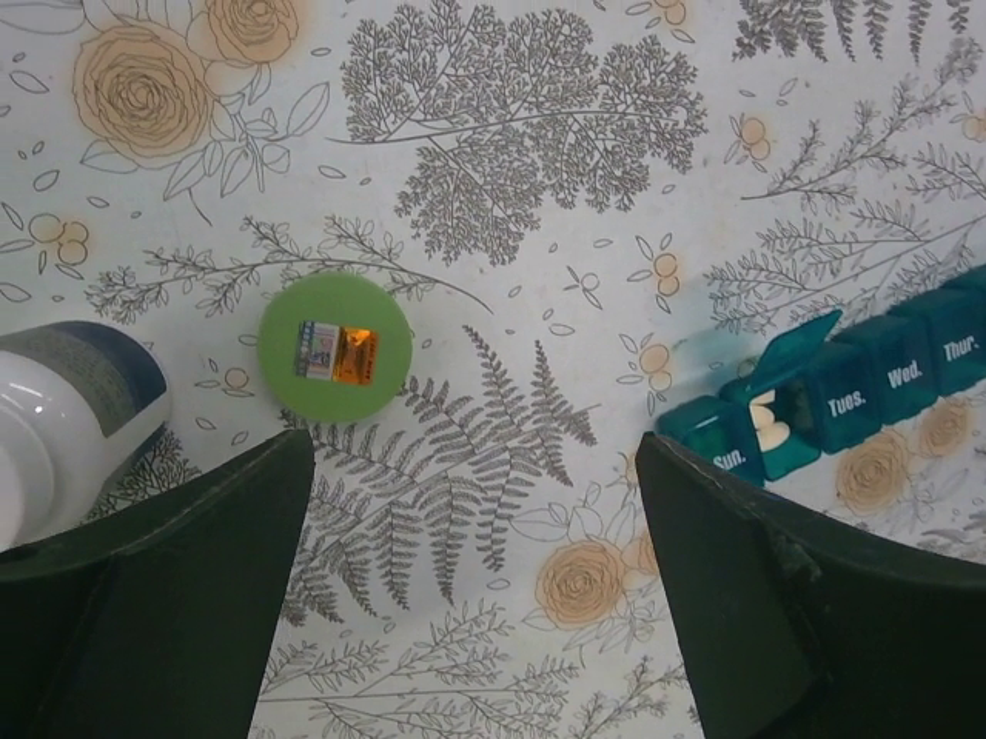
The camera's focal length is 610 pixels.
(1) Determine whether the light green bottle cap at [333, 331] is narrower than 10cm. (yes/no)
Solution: yes
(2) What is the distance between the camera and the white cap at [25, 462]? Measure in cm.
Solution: 12cm
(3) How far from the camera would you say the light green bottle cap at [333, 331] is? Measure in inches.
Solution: 8in
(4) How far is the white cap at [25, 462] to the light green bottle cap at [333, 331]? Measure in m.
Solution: 0.09m
